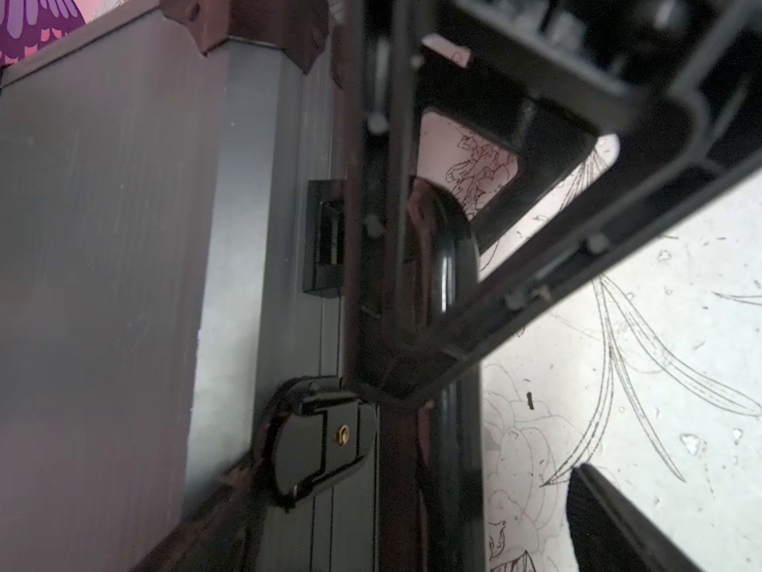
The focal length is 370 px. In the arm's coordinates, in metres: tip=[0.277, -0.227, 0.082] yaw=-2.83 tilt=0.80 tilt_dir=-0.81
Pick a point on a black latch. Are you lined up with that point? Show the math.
Black latch: at (319, 447)
Going straight down, the gripper lands at: (489, 435)
Gap right in the picture: about -0.029 m
Gap up in the picture: about 0.006 m (measured in the arm's xy plane; from this camera angle, the point appears below the landing spot)
Picture right, in the arm's axes = (cos(yaw), sin(yaw)) = (cos(-2.83), sin(-2.83)) = (-0.952, -0.307)
Picture up, in the arm's axes = (-sin(yaw), cos(yaw)) = (0.307, -0.952)
Move = gap right * picture right + gap up * picture up = -0.029 * (-0.952, -0.307) + 0.006 * (0.307, -0.952) = (0.029, 0.003) m
New position = tip + move = (0.277, -0.227) + (0.029, 0.003) = (0.306, -0.224) m
Length of the move = sqrt(0.029^2 + 0.003^2) = 0.029 m
Lined up (within 0.02 m)? 0.029 >= 0.02, so no
